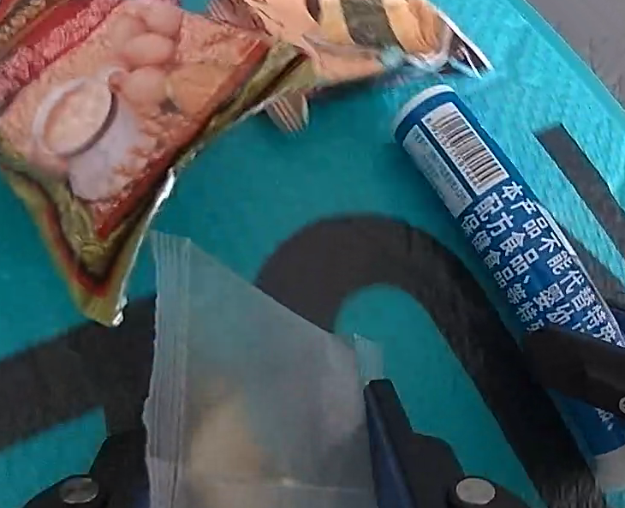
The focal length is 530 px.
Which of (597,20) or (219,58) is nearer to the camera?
(219,58)

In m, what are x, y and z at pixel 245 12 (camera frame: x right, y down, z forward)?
(-0.023, -0.086, 0.173)

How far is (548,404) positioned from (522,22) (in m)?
0.213

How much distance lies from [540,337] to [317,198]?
8.3cm

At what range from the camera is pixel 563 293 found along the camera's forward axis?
0.148 metres

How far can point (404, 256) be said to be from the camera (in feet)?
0.555

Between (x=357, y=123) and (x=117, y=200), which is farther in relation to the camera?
(x=357, y=123)

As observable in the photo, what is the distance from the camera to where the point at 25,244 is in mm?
134

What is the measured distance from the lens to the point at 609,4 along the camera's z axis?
381mm

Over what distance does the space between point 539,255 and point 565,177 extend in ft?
0.265

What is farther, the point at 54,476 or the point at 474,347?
the point at 474,347

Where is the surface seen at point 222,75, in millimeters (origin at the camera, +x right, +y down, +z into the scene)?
(-19, -38, 107)

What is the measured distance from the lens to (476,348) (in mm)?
161

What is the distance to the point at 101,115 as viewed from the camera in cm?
10.3

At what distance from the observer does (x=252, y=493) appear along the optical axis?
0.307 feet

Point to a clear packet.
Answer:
(248, 449)

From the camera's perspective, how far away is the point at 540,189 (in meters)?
0.204

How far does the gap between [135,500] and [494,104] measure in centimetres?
21.3
